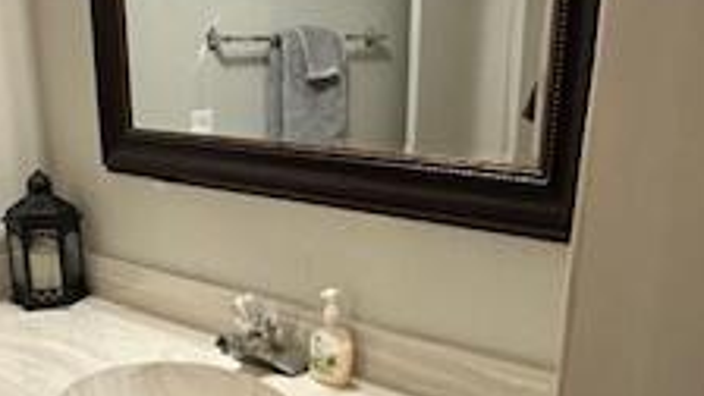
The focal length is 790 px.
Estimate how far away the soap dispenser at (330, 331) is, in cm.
132.3
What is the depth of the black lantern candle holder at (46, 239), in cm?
174.2
